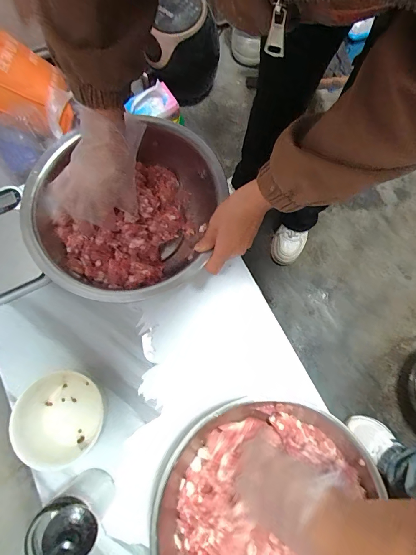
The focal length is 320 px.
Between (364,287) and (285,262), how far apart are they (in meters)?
0.261

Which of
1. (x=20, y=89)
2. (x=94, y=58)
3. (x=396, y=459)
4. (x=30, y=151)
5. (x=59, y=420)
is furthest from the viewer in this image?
(x=30, y=151)

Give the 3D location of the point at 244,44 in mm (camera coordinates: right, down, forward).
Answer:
(134, -868, 1123)

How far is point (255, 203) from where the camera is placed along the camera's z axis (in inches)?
14.94

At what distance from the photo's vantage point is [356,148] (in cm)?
27.0

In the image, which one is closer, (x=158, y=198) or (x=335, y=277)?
(x=158, y=198)

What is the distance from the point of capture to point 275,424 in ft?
1.434

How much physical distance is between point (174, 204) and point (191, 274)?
0.545 feet

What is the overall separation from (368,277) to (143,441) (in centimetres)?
80.5

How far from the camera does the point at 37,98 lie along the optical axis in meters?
0.953

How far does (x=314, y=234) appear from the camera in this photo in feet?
3.281

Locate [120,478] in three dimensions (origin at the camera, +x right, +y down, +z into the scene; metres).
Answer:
(-0.117, 0.270, 0.468)

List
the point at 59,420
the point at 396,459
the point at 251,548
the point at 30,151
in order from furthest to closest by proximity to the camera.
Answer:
1. the point at 30,151
2. the point at 396,459
3. the point at 59,420
4. the point at 251,548

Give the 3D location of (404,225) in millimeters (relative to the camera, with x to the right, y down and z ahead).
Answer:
(640, -173, 996)

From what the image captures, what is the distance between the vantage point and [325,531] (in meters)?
0.262

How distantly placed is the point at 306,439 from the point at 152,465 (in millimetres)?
213

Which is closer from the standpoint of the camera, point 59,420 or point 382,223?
point 59,420

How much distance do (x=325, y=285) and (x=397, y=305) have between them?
223 millimetres

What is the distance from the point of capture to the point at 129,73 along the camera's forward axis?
371 mm

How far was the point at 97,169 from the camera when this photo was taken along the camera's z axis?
425mm

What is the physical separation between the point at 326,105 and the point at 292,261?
0.561m

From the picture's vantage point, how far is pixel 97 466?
0.470 m

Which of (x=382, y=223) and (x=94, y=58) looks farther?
(x=382, y=223)
